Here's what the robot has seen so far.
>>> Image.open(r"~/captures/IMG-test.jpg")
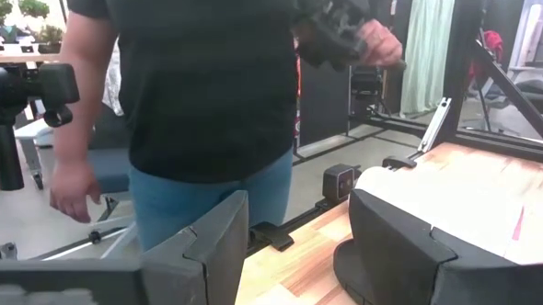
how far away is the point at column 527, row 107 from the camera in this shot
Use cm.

Maybe 61.9 centimetres.

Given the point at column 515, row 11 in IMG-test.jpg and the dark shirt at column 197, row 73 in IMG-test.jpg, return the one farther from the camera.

The point at column 515, row 11 in IMG-test.jpg is further away.

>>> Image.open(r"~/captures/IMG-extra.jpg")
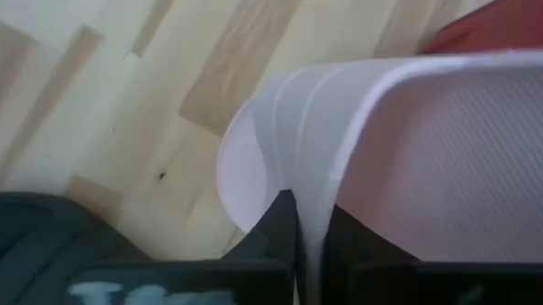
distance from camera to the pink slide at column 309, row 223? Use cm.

I'd say 8.3 centimetres.

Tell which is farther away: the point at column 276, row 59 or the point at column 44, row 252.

The point at column 276, row 59, I'd say.

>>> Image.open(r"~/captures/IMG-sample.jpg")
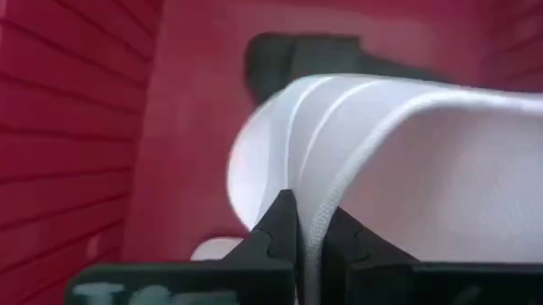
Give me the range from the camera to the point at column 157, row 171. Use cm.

37.0 centimetres, roughly.

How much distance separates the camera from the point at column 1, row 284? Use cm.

20.7 centimetres from the camera.

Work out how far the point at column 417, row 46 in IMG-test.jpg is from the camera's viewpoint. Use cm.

350.4 centimetres from the camera.

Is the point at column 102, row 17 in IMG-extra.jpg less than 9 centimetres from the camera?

No.

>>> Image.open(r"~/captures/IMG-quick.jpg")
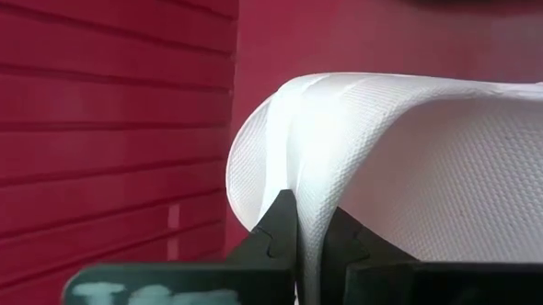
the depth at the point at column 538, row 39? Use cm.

Estimated at 15.0 centimetres.

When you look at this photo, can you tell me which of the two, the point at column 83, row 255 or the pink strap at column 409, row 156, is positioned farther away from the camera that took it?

Looks like the point at column 83, row 255.

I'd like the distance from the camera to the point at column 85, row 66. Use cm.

19.2 centimetres or so.

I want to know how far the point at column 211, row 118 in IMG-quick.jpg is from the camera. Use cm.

Its depth is about 27.1 centimetres.

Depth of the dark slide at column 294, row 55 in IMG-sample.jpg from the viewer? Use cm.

33.6 centimetres from the camera.

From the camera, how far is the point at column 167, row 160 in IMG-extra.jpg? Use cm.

Estimated at 23.9 centimetres.

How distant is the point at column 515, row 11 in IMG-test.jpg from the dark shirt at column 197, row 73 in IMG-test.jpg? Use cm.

Just about 439.4 centimetres.

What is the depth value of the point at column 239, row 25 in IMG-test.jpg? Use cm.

45.0 centimetres, roughly.

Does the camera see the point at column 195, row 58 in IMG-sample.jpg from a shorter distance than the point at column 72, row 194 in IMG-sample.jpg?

No.

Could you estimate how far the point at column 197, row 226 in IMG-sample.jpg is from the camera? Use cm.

The point at column 197, row 226 in IMG-sample.jpg sits about 37.1 centimetres away.

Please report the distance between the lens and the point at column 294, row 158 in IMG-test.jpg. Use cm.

Around 307.0 centimetres.

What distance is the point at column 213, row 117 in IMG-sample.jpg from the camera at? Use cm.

Depth: 37.4 centimetres.

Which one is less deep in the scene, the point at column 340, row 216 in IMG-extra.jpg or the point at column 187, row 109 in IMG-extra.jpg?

the point at column 340, row 216 in IMG-extra.jpg

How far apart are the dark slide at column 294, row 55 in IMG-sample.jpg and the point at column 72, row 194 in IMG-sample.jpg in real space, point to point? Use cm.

Around 25.9 centimetres, point to point.

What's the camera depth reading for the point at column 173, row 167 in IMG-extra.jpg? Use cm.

It's 24.0 centimetres away.

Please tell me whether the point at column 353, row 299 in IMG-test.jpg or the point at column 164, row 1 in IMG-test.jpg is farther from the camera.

The point at column 164, row 1 in IMG-test.jpg.

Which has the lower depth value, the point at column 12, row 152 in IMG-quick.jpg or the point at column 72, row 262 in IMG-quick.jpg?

The point at column 12, row 152 in IMG-quick.jpg is the nearer one.

